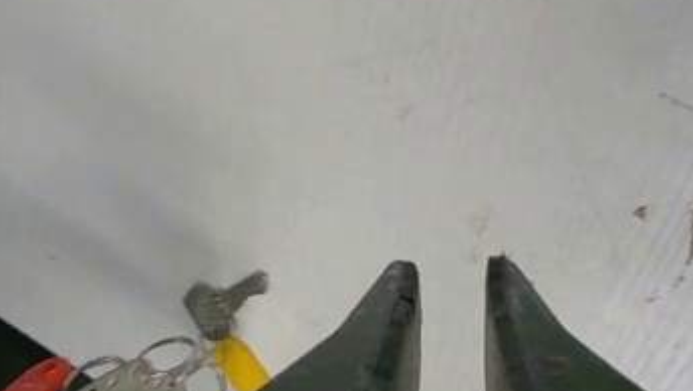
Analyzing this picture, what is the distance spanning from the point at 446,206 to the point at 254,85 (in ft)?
0.257

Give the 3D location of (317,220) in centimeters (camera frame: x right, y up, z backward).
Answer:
(-0.9, -0.9, -31.6)

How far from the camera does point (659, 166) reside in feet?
0.760

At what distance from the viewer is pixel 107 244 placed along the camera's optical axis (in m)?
0.395

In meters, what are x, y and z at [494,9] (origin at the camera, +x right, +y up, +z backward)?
(0.042, 0.052, -0.238)

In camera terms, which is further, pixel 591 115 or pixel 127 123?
pixel 127 123

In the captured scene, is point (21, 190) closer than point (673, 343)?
No

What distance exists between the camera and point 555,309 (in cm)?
27.5

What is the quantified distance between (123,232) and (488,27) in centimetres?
20.5

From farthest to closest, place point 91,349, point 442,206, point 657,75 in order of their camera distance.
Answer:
point 91,349
point 442,206
point 657,75

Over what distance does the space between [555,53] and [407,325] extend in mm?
138

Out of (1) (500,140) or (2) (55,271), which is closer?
(1) (500,140)

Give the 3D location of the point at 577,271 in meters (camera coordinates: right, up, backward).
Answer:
(0.072, -0.023, -0.264)

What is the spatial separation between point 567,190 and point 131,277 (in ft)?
0.710

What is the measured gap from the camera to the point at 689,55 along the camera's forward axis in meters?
0.212

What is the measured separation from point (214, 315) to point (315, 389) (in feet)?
0.947

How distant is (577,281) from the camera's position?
0.871 feet

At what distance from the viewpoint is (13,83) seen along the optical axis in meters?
0.376

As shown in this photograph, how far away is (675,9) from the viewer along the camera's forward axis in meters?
0.209

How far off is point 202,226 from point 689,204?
19.4cm

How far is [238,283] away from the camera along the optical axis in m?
0.357

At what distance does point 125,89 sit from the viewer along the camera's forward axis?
0.339 m

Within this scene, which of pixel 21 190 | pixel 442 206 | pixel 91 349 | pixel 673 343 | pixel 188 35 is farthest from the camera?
pixel 91 349
